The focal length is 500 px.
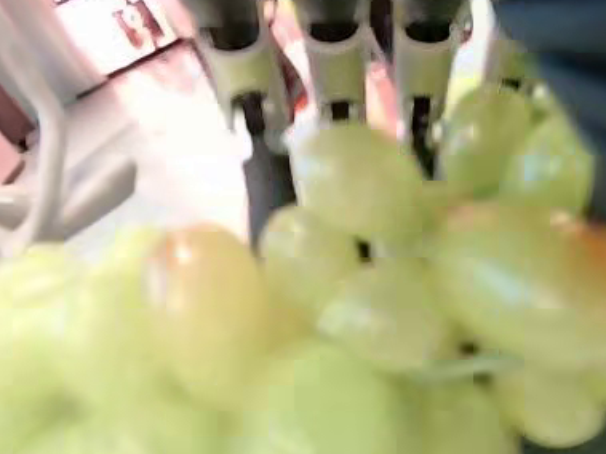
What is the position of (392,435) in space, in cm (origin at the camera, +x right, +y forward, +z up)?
(1.3, 6.8, -3.0)

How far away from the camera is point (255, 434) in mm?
66

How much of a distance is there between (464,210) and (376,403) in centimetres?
3.0

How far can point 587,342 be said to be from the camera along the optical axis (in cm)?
5.7

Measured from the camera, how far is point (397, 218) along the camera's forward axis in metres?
0.08

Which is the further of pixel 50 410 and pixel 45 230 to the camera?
pixel 45 230

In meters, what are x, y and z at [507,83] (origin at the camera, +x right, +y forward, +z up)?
(0.042, 0.100, 0.029)

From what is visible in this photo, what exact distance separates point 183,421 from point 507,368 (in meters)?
0.05

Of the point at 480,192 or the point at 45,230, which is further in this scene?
the point at 45,230

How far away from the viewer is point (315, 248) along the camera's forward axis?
0.08 metres

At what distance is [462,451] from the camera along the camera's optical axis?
2.97 inches

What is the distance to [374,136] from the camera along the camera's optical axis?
0.08 meters

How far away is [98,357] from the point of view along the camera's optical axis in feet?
0.23

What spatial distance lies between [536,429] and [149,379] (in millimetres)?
59

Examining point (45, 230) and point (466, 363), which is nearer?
point (466, 363)

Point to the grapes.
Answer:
(339, 390)

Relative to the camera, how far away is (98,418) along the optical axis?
0.239ft

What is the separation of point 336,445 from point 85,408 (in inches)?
1.43
